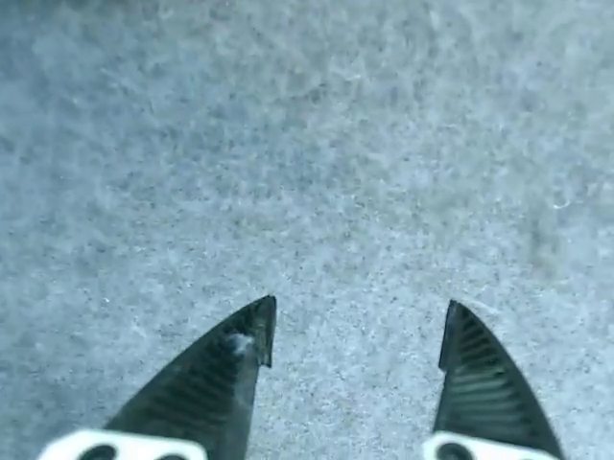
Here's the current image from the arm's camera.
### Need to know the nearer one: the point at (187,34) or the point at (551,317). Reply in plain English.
The closer one is the point at (187,34).

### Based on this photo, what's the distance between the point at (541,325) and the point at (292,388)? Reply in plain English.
Around 10.9 cm, point to point.

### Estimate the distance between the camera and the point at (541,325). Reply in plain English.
Looks like 18.5 cm.

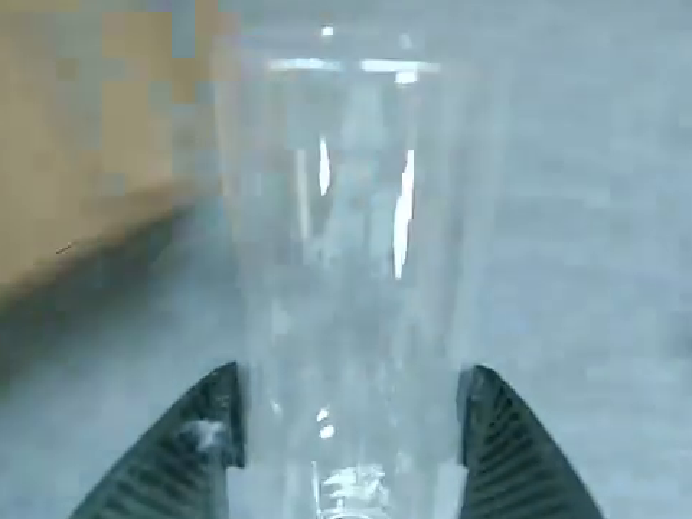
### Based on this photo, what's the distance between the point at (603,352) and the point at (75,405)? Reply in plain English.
Around 17.4 cm, point to point.

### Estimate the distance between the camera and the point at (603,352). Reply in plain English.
Looks like 20.4 cm.

